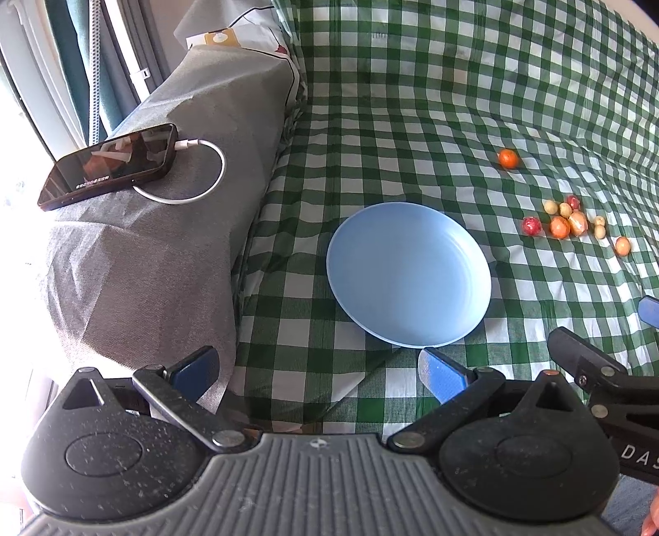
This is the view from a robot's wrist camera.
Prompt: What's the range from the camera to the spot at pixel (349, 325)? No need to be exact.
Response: Seen from the camera, the spot at pixel (349, 325) lies at a depth of 317 mm.

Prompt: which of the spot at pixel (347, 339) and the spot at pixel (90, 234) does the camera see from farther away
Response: From the camera's viewpoint, the farther of the spot at pixel (347, 339) and the spot at pixel (90, 234) is the spot at pixel (347, 339).

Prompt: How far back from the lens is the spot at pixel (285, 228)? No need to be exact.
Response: Along the camera's viewing axis, the spot at pixel (285, 228) is 384 mm out.

